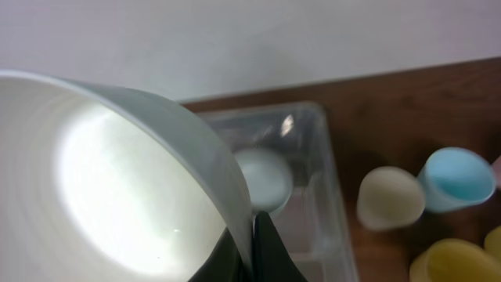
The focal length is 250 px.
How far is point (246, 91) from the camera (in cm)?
52.8
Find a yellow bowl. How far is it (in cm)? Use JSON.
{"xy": [455, 262], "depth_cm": 30.2}
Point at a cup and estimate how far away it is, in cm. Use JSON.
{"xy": [456, 178], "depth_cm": 36.0}
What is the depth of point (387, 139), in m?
0.46
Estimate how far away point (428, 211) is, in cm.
38.9
